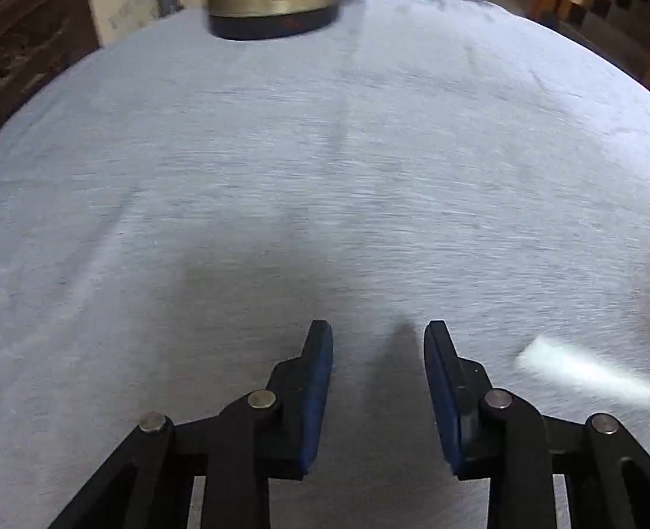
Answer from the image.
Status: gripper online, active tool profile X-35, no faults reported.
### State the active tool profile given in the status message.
Tool profile X-35

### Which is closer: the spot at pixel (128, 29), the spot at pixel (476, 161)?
the spot at pixel (476, 161)

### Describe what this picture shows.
A black two-fingered gripper reaches over a rounded surface covered in grey cloth, with the base of a gold-coloured object with a black bottom rim at the far edge.

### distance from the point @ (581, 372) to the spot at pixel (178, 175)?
about 9.4 inches

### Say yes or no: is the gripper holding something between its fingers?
No, there is nothing between the gripper's fingers.

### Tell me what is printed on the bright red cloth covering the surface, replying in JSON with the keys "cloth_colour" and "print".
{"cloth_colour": "grey, not bright red", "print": null}

